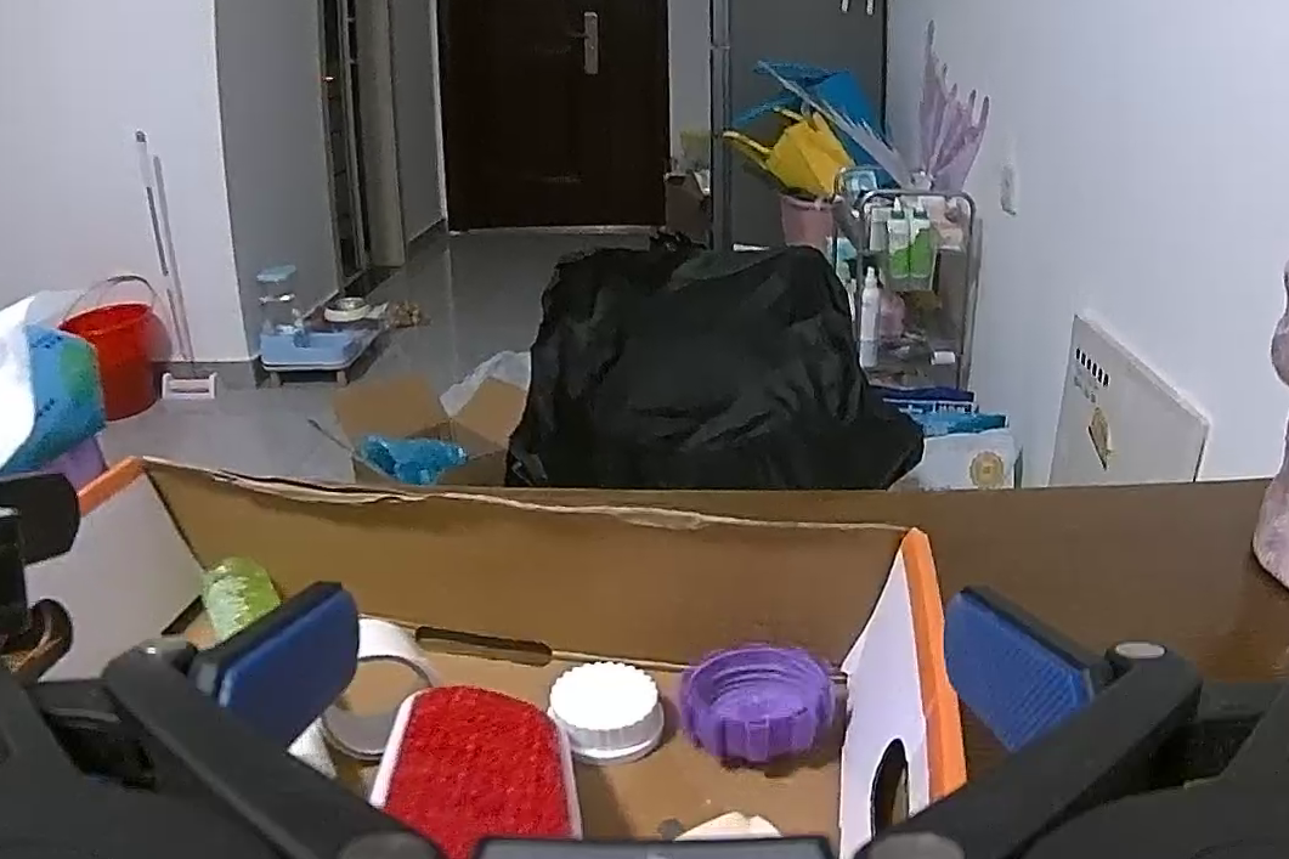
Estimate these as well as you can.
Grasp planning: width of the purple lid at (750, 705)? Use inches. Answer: approximately 2.1 in
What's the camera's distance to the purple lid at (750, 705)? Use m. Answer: approximately 0.289 m
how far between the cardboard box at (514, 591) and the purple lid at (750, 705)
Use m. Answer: approximately 0.103 m
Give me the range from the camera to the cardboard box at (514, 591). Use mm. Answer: approximately 338 mm
